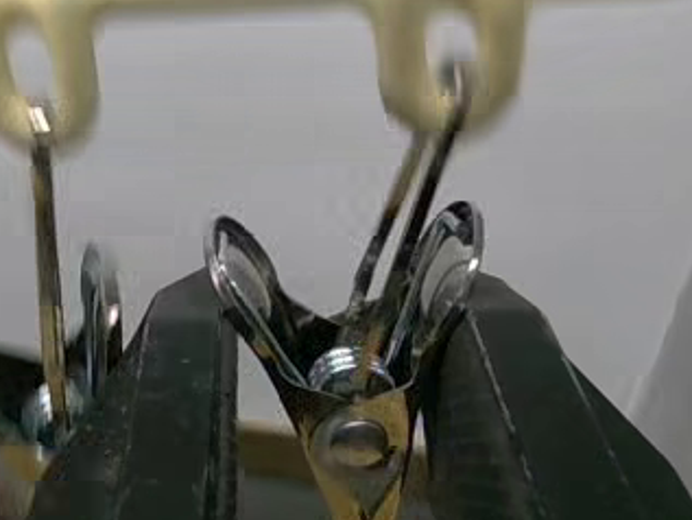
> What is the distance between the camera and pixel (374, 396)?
3.5 inches
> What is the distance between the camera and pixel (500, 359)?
3.2 inches
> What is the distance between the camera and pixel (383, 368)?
3.5 inches
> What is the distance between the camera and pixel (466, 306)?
3.4 inches
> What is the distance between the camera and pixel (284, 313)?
3.6 inches
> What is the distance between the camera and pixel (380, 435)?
3.6 inches
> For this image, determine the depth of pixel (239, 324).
3.5 inches
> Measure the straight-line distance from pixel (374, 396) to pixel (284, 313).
0.5 inches
